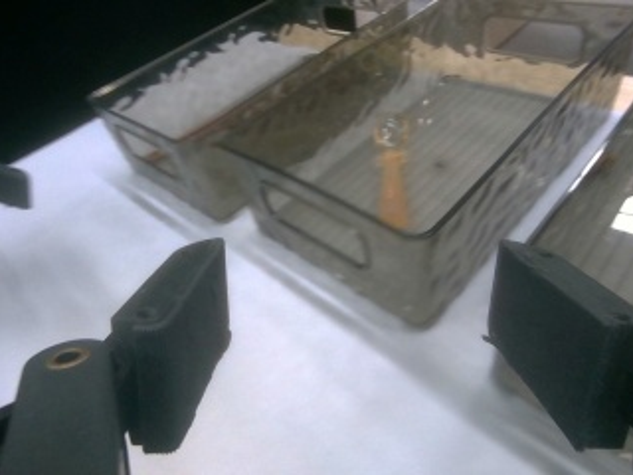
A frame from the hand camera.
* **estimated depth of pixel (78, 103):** 54 centimeters
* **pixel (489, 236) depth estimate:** 24 centimeters
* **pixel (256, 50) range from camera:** 46 centimeters
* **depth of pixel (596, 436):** 7 centimeters
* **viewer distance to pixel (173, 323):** 7 centimeters
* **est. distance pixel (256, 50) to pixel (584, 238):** 37 centimeters
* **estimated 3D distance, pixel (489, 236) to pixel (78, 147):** 43 centimeters
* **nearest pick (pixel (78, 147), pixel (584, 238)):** pixel (584, 238)
